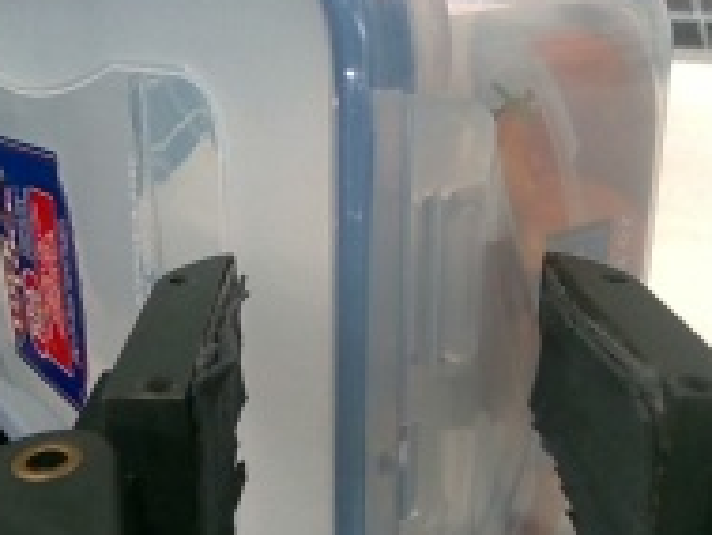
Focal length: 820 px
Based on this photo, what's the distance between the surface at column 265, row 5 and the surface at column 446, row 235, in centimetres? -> 3.5
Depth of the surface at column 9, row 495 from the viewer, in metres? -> 0.060
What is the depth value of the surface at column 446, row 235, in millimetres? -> 89
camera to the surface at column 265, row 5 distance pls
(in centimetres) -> 9.6
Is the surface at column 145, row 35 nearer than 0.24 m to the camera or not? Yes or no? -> Yes
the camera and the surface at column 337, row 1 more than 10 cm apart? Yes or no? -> No
